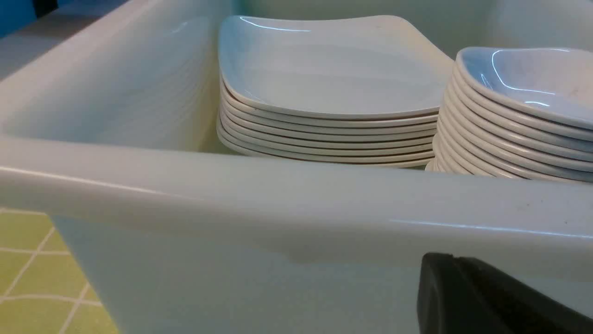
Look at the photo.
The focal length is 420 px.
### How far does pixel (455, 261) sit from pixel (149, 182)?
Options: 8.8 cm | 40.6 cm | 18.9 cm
8.8 cm

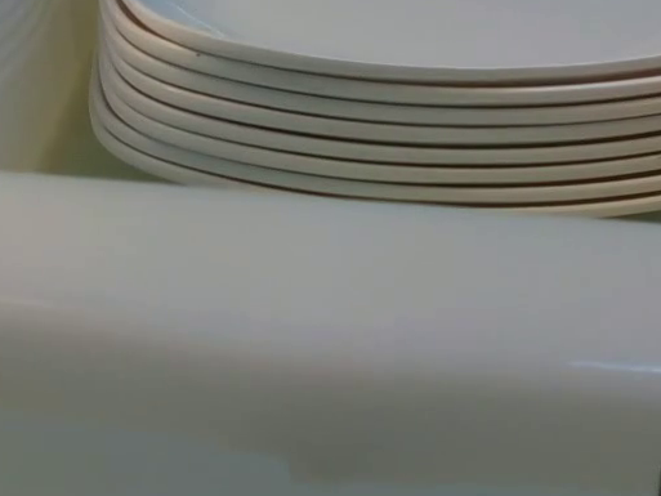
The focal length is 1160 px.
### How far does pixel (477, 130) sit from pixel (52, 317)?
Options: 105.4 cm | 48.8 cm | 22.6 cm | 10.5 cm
22.6 cm

